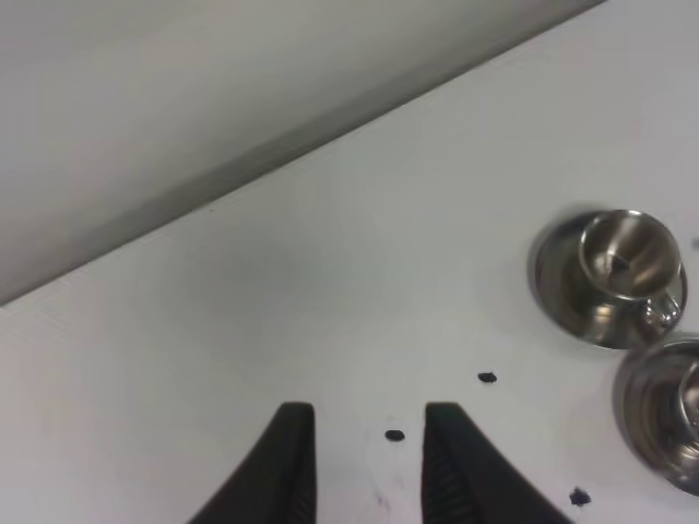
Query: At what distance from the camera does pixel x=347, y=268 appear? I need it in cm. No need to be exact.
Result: 44
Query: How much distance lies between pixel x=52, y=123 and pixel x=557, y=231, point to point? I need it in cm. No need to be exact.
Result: 32
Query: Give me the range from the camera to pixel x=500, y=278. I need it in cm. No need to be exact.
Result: 43
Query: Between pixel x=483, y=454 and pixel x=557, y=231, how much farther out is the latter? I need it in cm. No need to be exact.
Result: 35
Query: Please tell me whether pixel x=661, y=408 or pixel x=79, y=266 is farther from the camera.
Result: pixel x=79, y=266
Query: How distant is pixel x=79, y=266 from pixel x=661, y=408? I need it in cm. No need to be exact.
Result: 37
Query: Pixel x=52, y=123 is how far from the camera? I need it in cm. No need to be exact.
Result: 39
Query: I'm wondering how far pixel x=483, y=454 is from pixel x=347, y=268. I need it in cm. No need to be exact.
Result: 35
